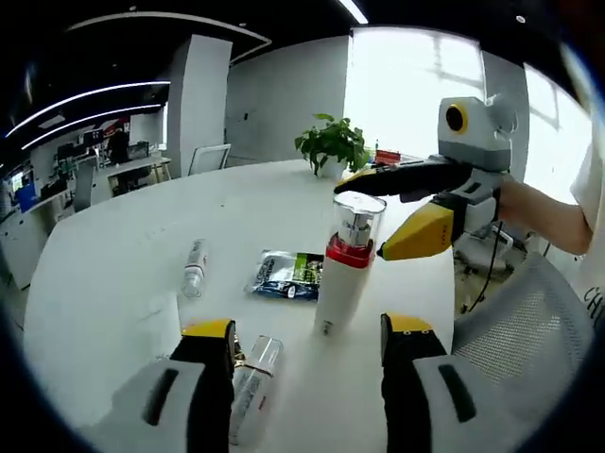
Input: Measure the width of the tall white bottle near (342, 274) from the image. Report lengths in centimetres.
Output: About 3.9 centimetres across.
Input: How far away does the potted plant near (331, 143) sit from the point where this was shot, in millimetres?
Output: Approximately 880 millimetres.
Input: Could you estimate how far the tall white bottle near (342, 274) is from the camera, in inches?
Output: Roughly 6.1 inches.
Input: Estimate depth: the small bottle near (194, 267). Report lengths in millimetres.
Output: Around 260 millimetres.
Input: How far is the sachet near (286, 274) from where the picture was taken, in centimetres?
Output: Maybe 30.5 centimetres.
